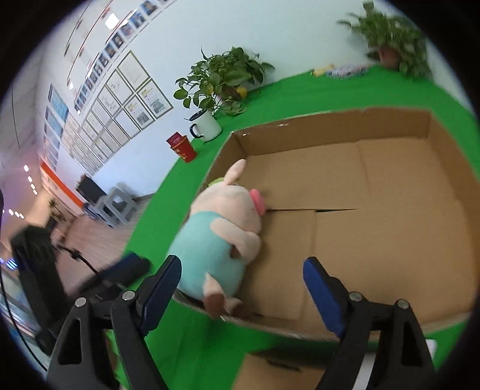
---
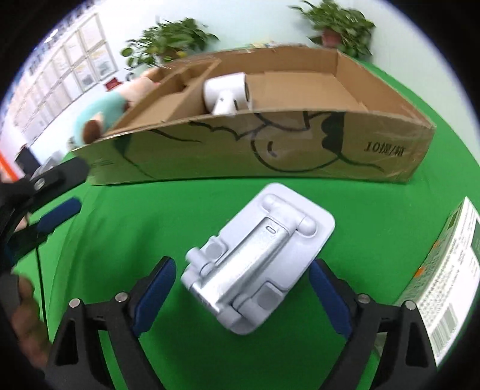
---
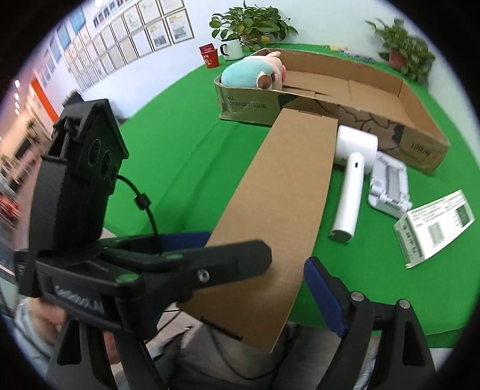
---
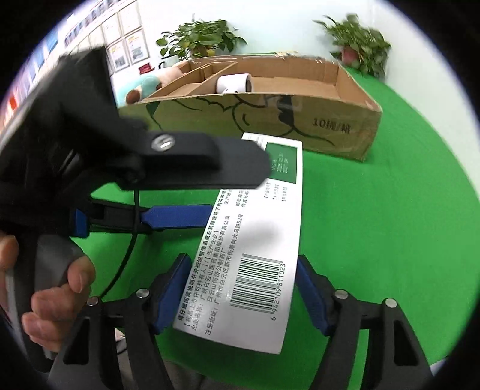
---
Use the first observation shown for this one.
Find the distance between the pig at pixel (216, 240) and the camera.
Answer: 197 mm
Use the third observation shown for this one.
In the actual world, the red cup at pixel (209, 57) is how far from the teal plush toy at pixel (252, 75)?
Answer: 470 mm
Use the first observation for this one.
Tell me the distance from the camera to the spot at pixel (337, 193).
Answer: 254 mm
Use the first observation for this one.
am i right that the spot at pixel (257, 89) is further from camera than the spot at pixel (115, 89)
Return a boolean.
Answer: false
